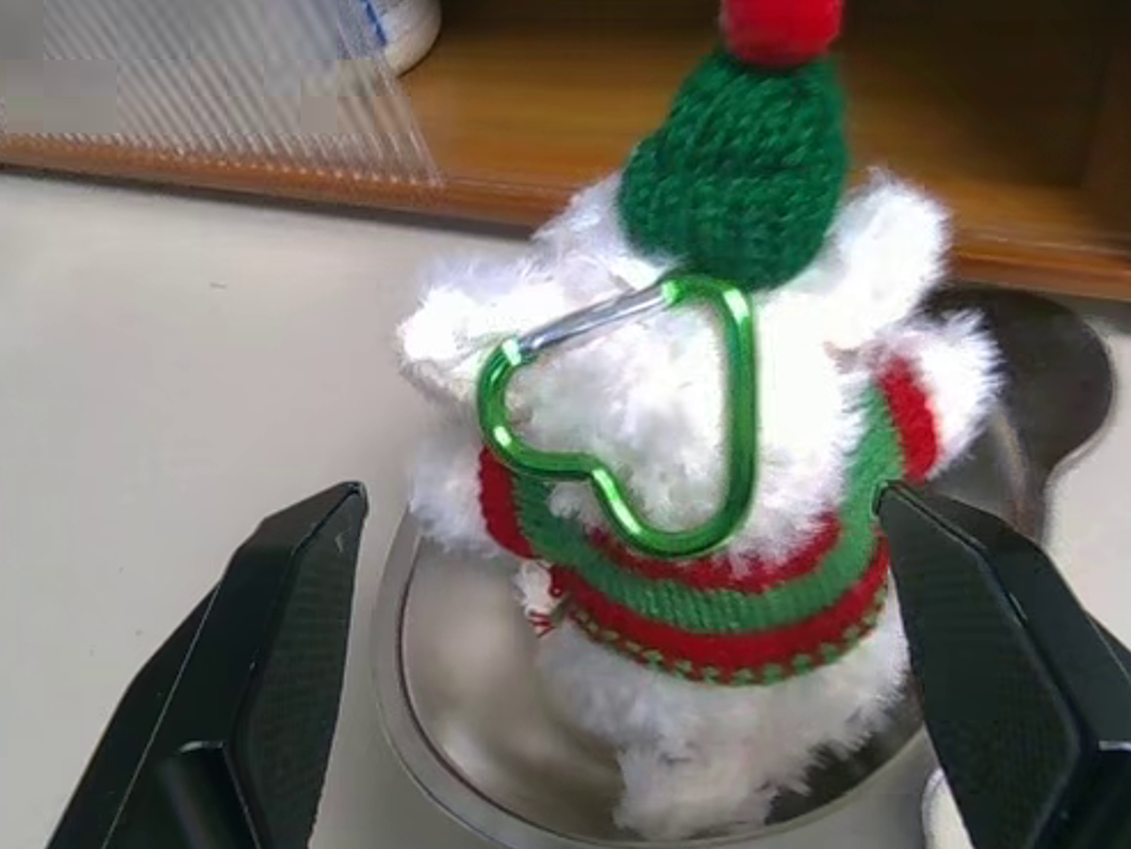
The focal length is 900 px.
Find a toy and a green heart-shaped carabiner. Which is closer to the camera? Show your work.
Toy: pixel (749, 657), depth ~ 15.0 cm
Green heart-shaped carabiner: pixel (682, 290), depth ~ 12.7 cm
Compare the depths: 12.7 < 15.0
Answer: green heart-shaped carabiner
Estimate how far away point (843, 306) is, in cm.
13.3
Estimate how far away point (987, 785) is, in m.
0.081
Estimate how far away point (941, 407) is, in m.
0.150
